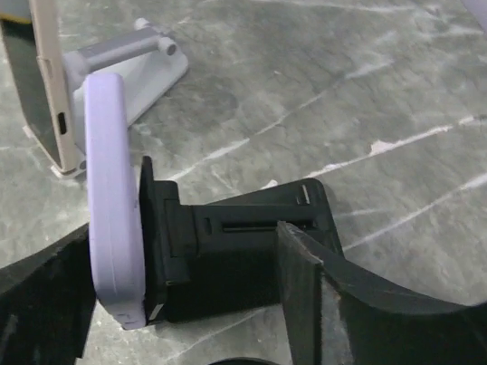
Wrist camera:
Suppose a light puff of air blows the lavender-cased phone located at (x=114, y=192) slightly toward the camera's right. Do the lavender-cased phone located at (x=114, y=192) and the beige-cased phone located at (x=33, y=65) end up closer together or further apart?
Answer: Further apart.
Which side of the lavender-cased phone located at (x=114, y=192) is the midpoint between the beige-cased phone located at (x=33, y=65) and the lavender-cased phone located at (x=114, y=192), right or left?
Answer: Left.
